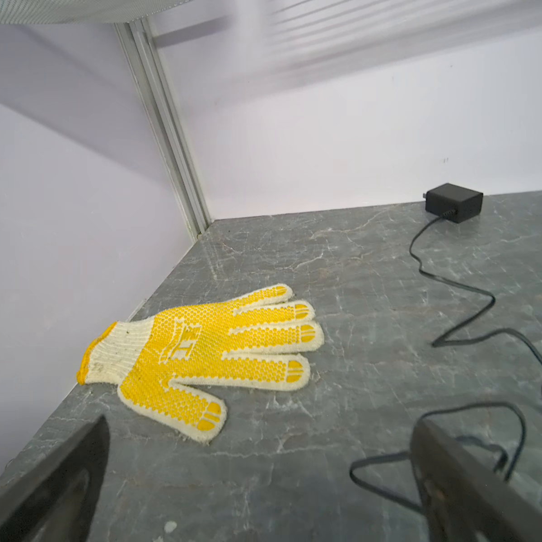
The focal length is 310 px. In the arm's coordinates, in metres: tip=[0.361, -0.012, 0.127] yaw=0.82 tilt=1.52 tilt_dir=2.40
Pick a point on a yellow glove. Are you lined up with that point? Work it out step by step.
Yellow glove: at (217, 343)
Going straight down, the gripper lands: below the picture
Gap right in the picture ≈ -0.054 m
Gap up in the picture ≈ 0.164 m
Picture right, in the arm's axes = (cos(yaw), sin(yaw)) = (cos(0.82), sin(0.82)) = (0.682, 0.731)
Picture up, in the arm's axes = (-sin(yaw), cos(yaw)) = (-0.731, 0.682)
Move = gap right × picture right + gap up × picture up = -0.054 × (0.682, 0.731) + 0.164 × (-0.731, 0.682) = (-0.157, 0.072) m
Goal = tip + move = (0.361, -0.012) + (-0.157, 0.072) = (0.204, 0.060) m
Length of the move = √((-0.157)² + 0.072²) = 0.173 m
Lined up (within 0.02 m)? 0.173 ≥ 0.02, so no
